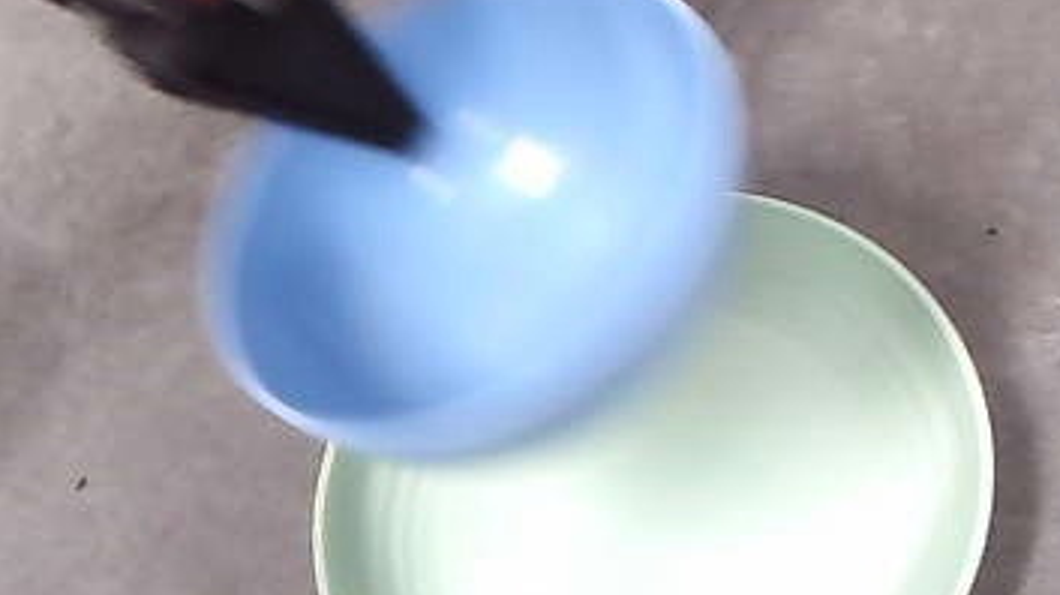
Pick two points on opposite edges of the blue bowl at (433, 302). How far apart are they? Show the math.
True size: about 13.6 cm
Edge pixels: (277, 412), (695, 15)
Size in the image = sqrt((695 - 277)^2 + (412 - 15)^2) = 576 px
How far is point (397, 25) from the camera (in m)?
0.364
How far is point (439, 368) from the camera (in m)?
0.356
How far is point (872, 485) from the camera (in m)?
0.394
